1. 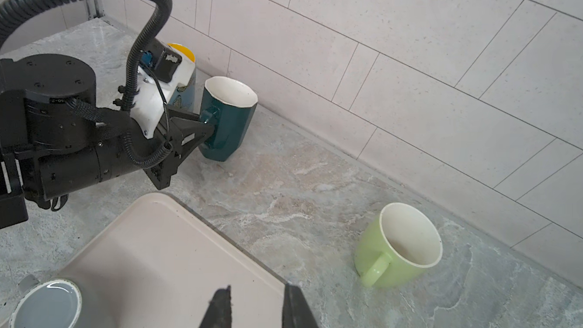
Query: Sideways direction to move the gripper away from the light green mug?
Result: left
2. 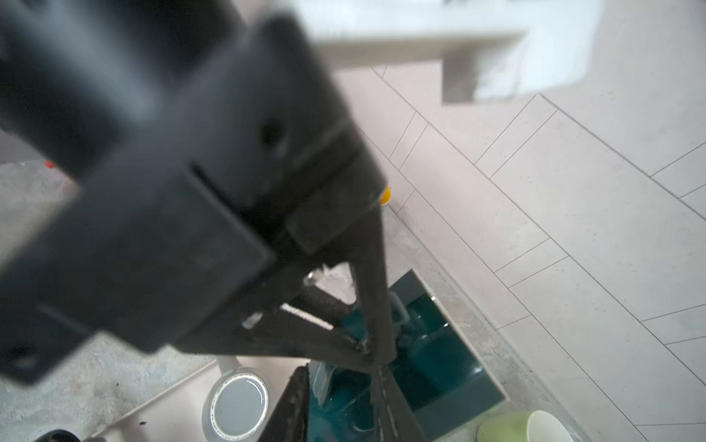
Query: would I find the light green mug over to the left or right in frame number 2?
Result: right
